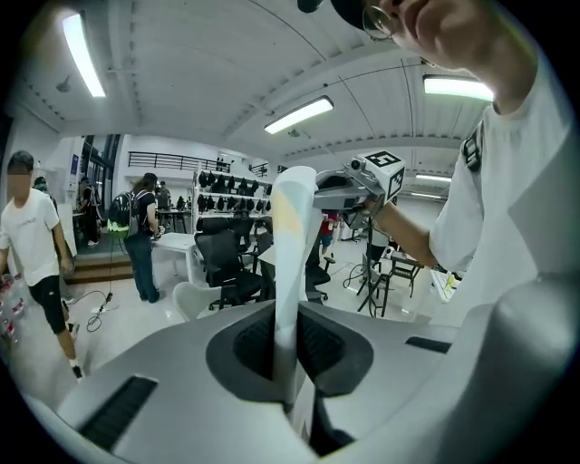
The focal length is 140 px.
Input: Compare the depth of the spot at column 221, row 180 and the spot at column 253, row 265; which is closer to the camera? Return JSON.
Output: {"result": "spot at column 253, row 265"}
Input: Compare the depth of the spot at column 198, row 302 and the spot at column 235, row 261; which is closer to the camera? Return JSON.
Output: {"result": "spot at column 198, row 302"}
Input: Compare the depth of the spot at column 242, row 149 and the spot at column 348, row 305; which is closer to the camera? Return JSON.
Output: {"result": "spot at column 348, row 305"}
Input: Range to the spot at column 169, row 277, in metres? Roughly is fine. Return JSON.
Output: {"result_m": 1.9}
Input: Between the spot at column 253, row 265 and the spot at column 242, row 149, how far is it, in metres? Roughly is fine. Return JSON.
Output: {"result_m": 3.1}
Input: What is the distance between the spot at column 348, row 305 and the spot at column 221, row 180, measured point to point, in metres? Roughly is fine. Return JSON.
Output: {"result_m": 3.1}
